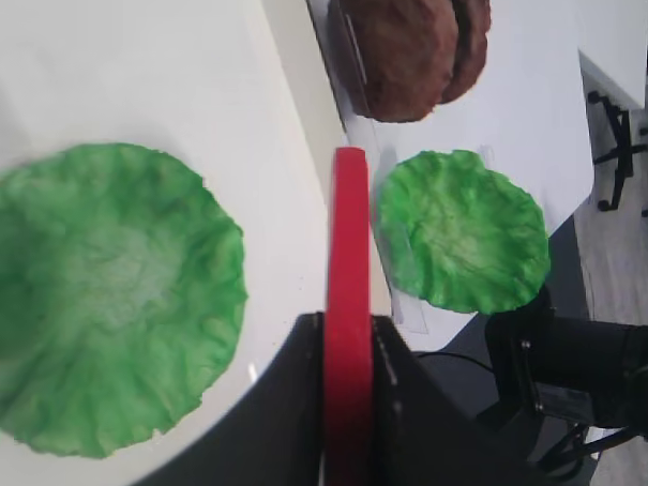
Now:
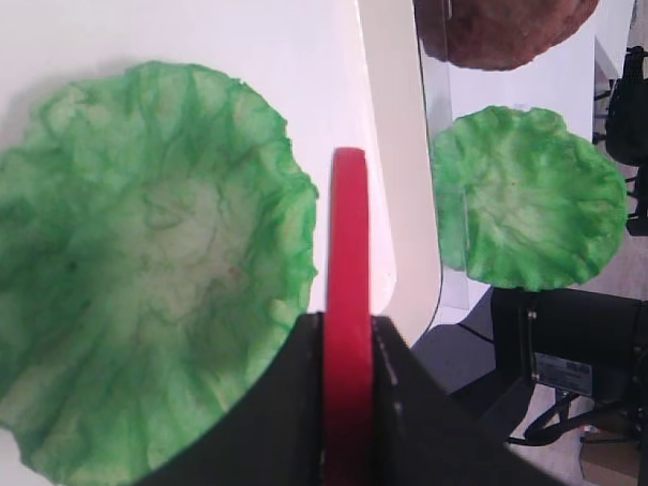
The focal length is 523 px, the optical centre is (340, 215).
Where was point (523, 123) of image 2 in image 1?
[449, 164]
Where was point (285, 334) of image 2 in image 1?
[220, 347]
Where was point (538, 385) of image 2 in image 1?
[546, 418]
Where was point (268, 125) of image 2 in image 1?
[187, 182]
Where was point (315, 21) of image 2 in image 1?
[246, 100]
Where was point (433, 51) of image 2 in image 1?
[360, 112]
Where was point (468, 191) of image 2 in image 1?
[417, 226]
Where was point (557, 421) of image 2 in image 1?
[571, 448]
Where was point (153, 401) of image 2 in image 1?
[98, 393]
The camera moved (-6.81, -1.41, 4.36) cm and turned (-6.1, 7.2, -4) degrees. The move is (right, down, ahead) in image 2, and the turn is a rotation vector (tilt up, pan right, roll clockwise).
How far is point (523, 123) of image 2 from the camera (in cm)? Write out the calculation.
In image 1: (449, 164)
Lens distortion: small
With the camera's turn undone = (449, 164) rotated by (6.1, -7.2, 4) degrees = (388, 114)
Disparity in x = 388 - 523 = -135 px
Pixels from centre = 388 - 340 = 48 px
Depth = (focal length * move right - pixels from centre * move ahead) / disparity = (523 * (-6.81) - 48 * 4.36) / (-135) = (-3561.63 - 209.28) / (-135) = -3770.91 / (-135) = 27.9 cm
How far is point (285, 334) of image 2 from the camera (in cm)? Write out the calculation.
In image 1: (220, 347)
Lens distortion: small
With the camera's turn undone = (220, 347) rotated by (6.1, -7.2, 4) degrees = (144, 282)
Disparity in x = 144 - 285 = -141 px
Pixels from centre = 144 - 340 = -196 px
Depth = (focal length * move right - pixels from centre * move ahead) / disparity = (523 * (-6.81) - (-196) * 4.36) / (-141) = (-3561.63 - (-854.56)) / (-141) = -2707.07 / (-141) = 19.2 cm
